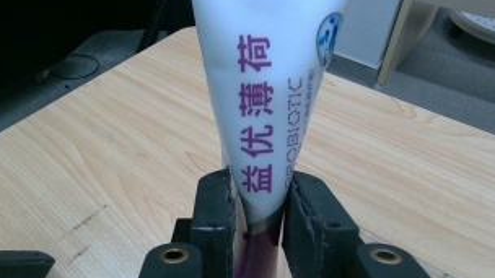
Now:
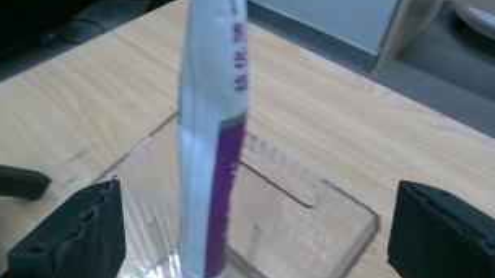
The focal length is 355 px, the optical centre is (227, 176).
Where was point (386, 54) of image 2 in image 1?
[388, 66]
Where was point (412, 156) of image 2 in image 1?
[479, 191]
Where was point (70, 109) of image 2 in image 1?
[72, 163]
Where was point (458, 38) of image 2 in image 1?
[456, 45]
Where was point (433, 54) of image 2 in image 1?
[434, 63]
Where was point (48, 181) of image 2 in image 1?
[50, 261]
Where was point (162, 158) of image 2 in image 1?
hidden
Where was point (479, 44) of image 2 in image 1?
[479, 50]
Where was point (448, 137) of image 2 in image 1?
out of view
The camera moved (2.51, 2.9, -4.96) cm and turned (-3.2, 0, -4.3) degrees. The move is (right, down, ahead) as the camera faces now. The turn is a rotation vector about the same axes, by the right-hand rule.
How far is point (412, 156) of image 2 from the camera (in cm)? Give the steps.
In image 1: (479, 191)
Lens distortion: small
Corrected for the turn = (479, 191) rotated by (3.2, 0, 4.3) degrees = (477, 190)
Parallax in x = 477 - 412 = 65 px
Pixels from centre = 477 - 227 = 250 px
Depth = (focal length * move right - pixels from centre * move ahead) / parallax = (355 * 2.51 - 250 * (-4.96)) / 65 = (891.05 - (-1240)) / 65 = 2131.05 / 65 = 32.8 cm
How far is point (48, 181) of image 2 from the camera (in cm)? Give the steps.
In image 1: (50, 261)
Lens distortion: small
Corrected for the turn = (50, 261) rotated by (3.2, 0, 4.3) degrees = (47, 227)
Parallax in y = 227 - 181 = 46 px
Pixels from centre = 227 - 176 = 51 px
Depth = (focal length * move down - pixels from centre * move ahead) / parallax = (355 * 2.9 - 51 * (-4.96)) / 46 = (1029.5 - (-252.96)) / 46 = 1282.46 / 46 = 27.9 cm
